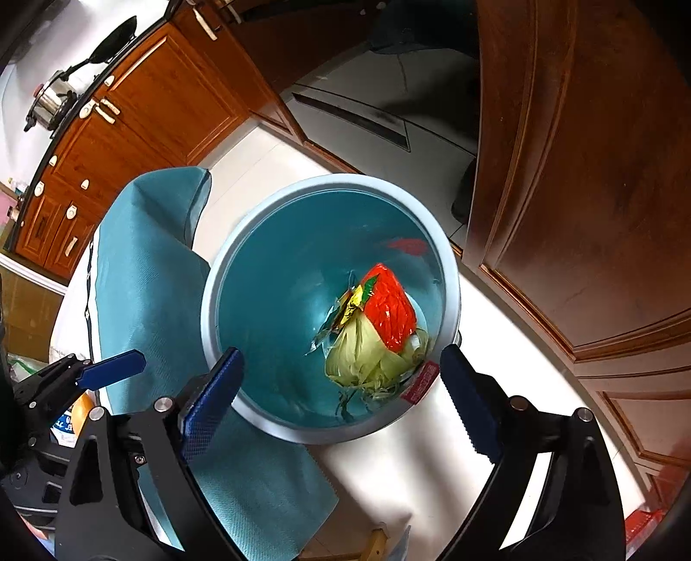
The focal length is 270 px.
> Could you estimate how far the surface at (183, 402) is from the camera?
roughly 0.07m
> Identify the one closer to the camera: the surface at (194, 324) or the red wrapper at (391, 309).
the surface at (194, 324)
> Which is at less depth: the surface at (220, 112) or the surface at (426, 105)?
the surface at (426, 105)
> Depth of the surface at (207, 165) from the viewer?
roughly 1.07m
> From the camera's point of view, is the surface at (512, 391) more than 1m away?
no
> Estimate the distance from the camera to the surface at (326, 180).
roughly 0.24m
> Distance from the red wrapper at (391, 309) to the surface at (194, 324)?
roughly 0.23m
